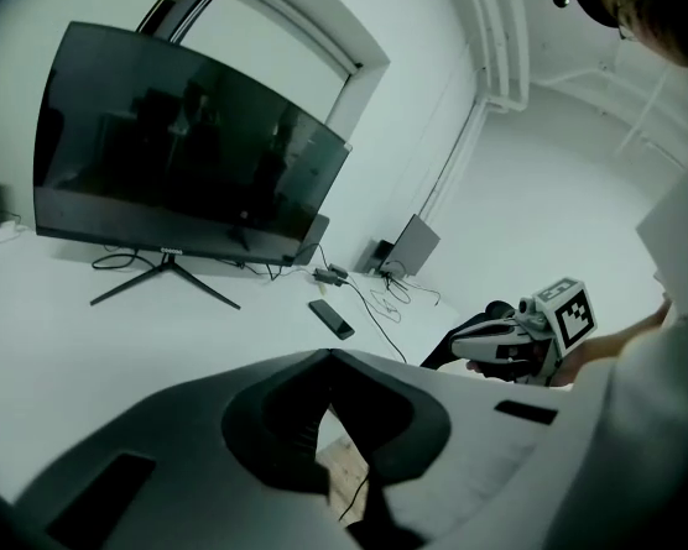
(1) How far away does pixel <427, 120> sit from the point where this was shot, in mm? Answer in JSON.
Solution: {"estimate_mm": 922}
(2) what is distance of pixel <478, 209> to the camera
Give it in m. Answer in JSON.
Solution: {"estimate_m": 1.490}
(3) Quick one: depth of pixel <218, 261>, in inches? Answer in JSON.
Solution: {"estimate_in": 20.7}
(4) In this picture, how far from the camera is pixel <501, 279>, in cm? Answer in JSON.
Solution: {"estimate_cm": 141.3}
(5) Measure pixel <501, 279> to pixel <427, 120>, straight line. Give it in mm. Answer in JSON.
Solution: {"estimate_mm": 1422}
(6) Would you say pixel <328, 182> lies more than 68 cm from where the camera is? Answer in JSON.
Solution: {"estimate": false}
